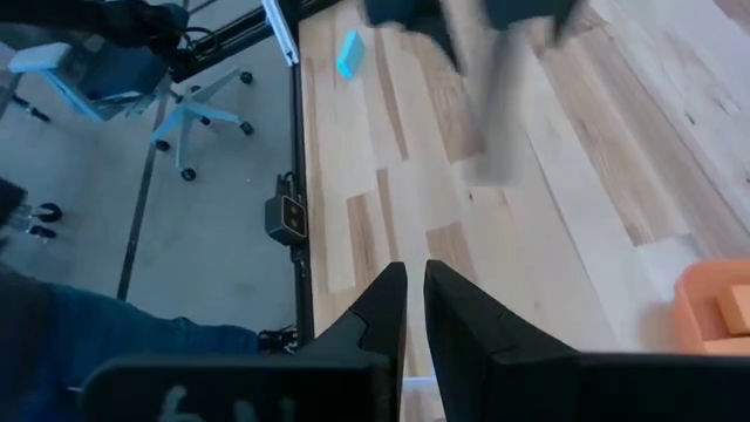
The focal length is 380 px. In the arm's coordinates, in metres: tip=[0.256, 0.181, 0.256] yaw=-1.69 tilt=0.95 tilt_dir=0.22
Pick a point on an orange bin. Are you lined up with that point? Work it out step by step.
Orange bin: at (709, 277)
Spot straight below the gripper: (528, 377)
Error right in the image ≈ 0.137 m
Error up in the image ≈ 0.055 m
Image right, in the arm's axes = (cos(yaw), sin(yaw)) = (cos(-1.69), sin(-1.69)) = (-0.119, -0.993)
Image up, in the arm's axes = (-sin(yaw), cos(yaw)) = (0.993, -0.119)
Move = error right × image right + error up × image up = 0.137 × (-0.119, -0.993) + 0.055 × (0.993, -0.119) = (0.038, -0.143) m
Goal = tip + move = (0.256, 0.181) + (0.038, -0.143) = (0.294, 0.038) m
Length of the move = √(0.038² + (-0.143)²) = 0.148 m
Lined up (within 0.02 m)? 0.148 ≥ 0.02, so no
